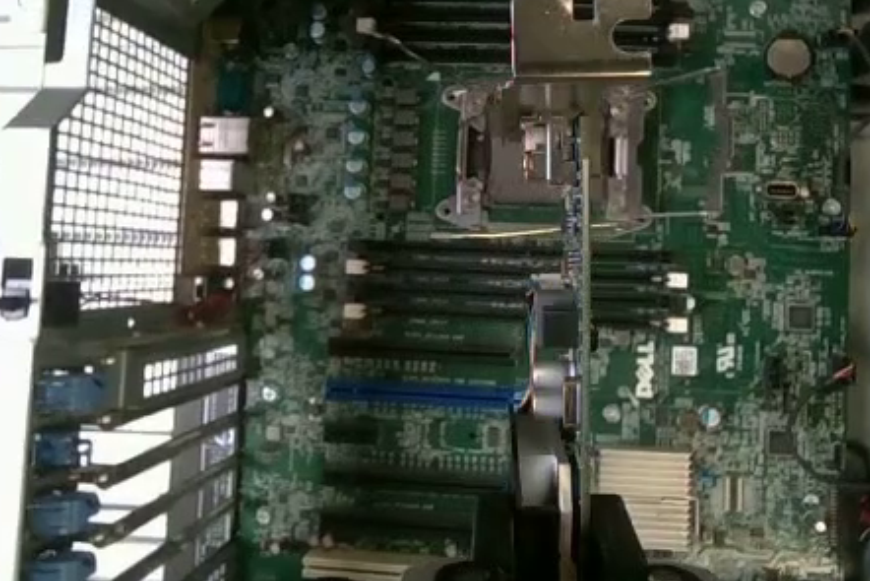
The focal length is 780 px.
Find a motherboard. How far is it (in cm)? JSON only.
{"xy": [408, 211], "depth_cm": 37.5}
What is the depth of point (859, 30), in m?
0.367
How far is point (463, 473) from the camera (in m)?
0.365
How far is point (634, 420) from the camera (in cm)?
36.0
